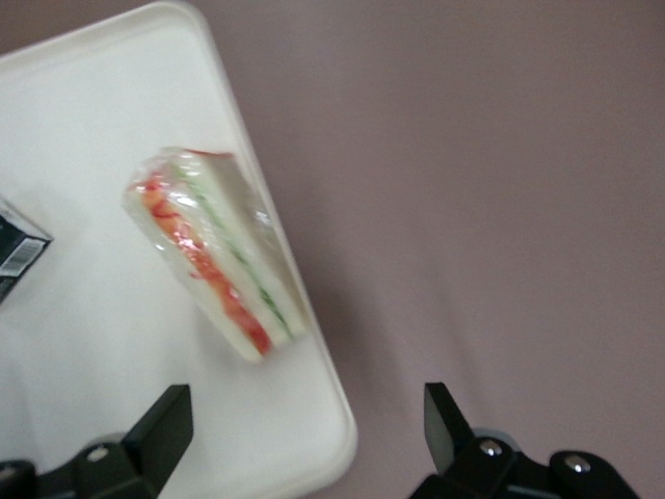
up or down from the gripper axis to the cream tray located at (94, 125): up
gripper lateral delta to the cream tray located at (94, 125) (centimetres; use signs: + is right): -18.5
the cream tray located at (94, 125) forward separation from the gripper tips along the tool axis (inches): 7.0
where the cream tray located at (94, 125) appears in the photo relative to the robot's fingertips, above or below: above
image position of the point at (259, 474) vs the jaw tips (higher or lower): lower
